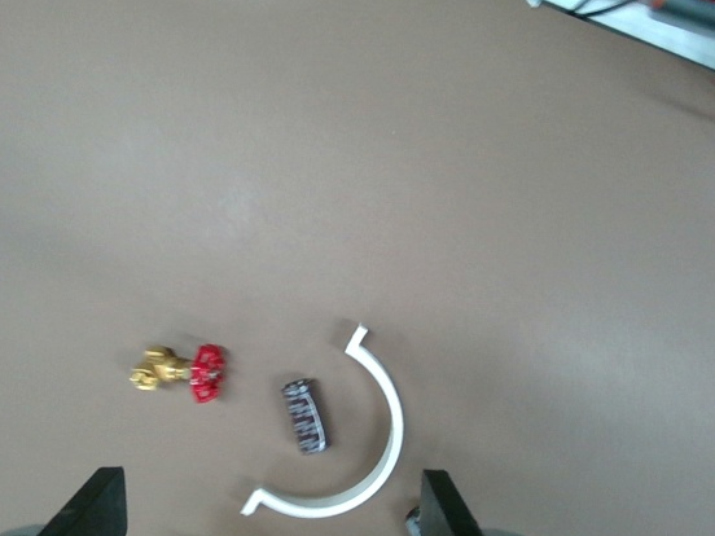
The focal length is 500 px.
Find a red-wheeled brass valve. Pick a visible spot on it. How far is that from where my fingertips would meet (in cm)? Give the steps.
Where the fingertips would meet: at (273, 496), depth ≈ 16.4 cm
Red-wheeled brass valve: at (161, 367), depth ≈ 44.0 cm
Forward = object depth - fingertip depth = 44.0 - 16.4 = 27.6 cm
Right of the fingertips ≈ -11.5 cm
Down from the fingertips ≈ -1.0 cm
Distance = √(forward² + right² + down²) = √(27.6² + (-11.5)² + (-1.0)²) = 29.9 cm
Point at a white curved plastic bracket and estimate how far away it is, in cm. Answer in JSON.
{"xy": [290, 505], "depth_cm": 44.7}
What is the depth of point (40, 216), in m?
0.470
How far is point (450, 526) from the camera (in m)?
0.117
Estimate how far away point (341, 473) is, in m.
0.463
